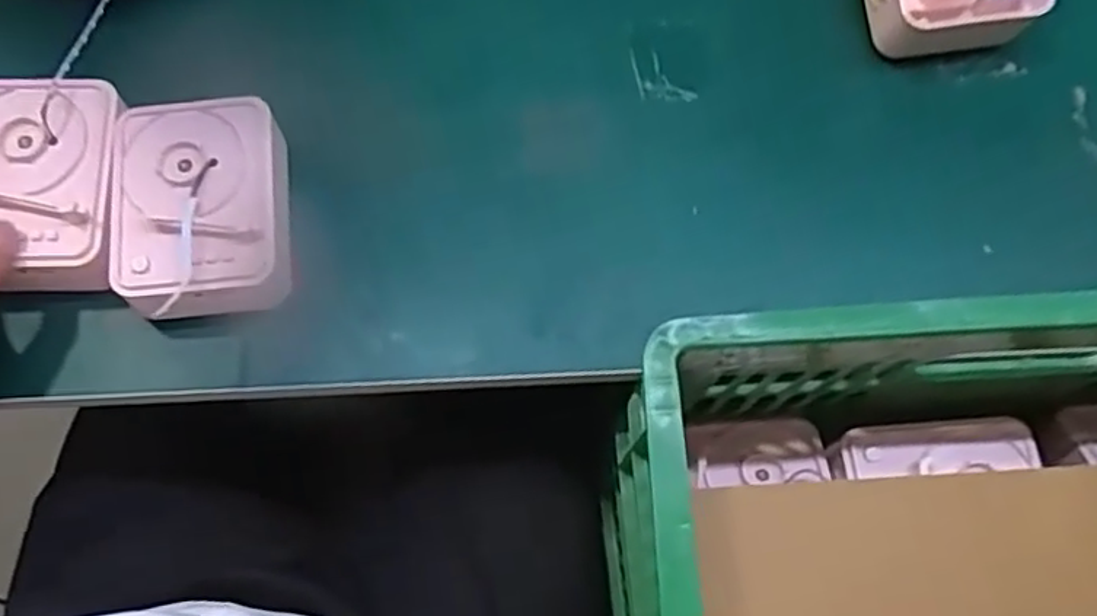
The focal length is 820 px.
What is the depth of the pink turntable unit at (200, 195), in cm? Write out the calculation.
Opposite edges: (201, 100), (201, 318)
True span: about 13.4 cm
Span in the image = 318 - 100 = 218 px
Distance = focal length * true span / span in the image = 820 * 13.4 / 218 = 50.4 cm
